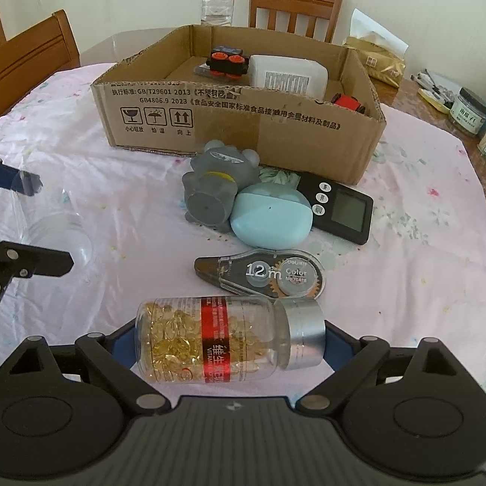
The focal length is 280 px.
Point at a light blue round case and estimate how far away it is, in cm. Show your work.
Location: (273, 217)
Endpoints: (232, 208), (312, 223)
Size in pixels = √((312 - 232)² + (223 - 208)²) = 81 px
Actual size ≈ 5.6 cm
Depth = focal length × actual size / size in pixels = 280 × 5.6 / 81 = 19.4 cm
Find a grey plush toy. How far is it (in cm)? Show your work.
Location: (223, 171)
Endpoints: (199, 223), (236, 148)
Size in pixels = √((236 - 199)² + (223 - 148)²) = 84 px
Actual size ≈ 6.2 cm
Depth = focal length × actual size / size in pixels = 280 × 6.2 / 84 = 20.7 cm
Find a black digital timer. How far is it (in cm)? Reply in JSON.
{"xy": [341, 209], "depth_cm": 21.3}
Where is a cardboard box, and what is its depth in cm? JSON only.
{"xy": [152, 103], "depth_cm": 19.9}
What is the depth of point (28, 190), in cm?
15.9
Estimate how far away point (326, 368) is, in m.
0.159
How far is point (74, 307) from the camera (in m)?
0.171
